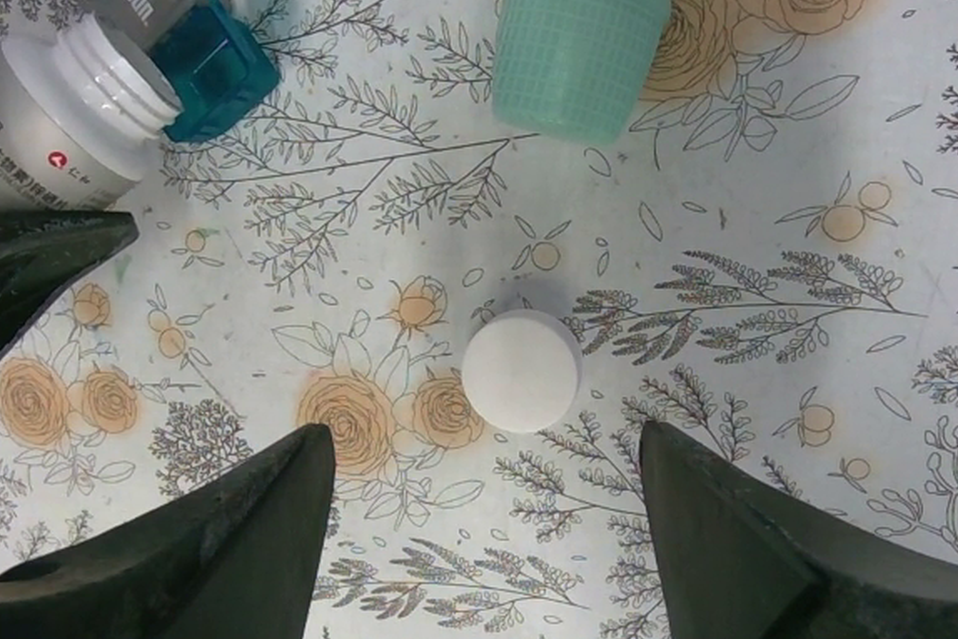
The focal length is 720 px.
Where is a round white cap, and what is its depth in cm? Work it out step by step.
Pixel: (524, 351)
Endpoints: (522, 311), (522, 432)
Size in the image = 432 − 311 = 121 px
True size ≈ 4.0 cm
Depth = focal length × true size / size in the image = 720 × 4.0 / 121 = 23.8 cm
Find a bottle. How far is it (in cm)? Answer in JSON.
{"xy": [32, 135], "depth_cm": 19.4}
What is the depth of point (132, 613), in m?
0.067
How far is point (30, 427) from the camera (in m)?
0.309
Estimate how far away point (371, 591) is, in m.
0.281
